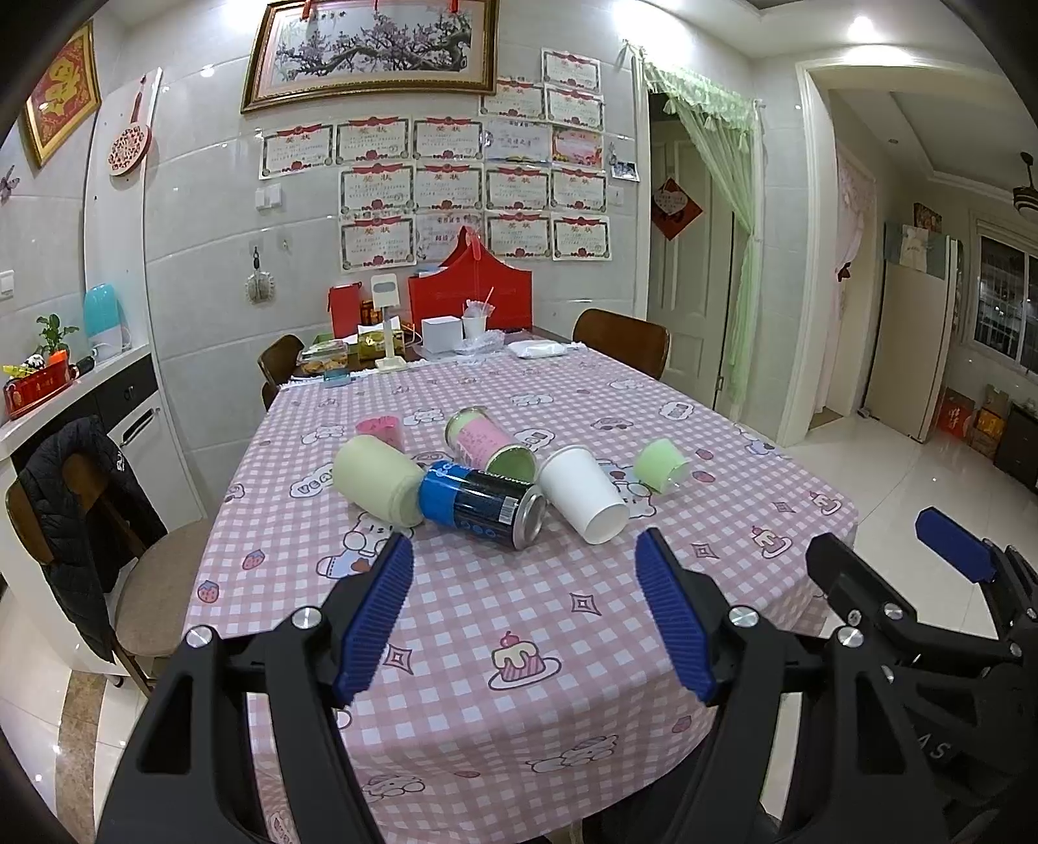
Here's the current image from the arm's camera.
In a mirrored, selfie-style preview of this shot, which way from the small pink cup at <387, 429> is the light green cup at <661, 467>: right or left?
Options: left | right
left
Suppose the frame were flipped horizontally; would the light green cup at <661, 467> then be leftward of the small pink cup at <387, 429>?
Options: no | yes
yes
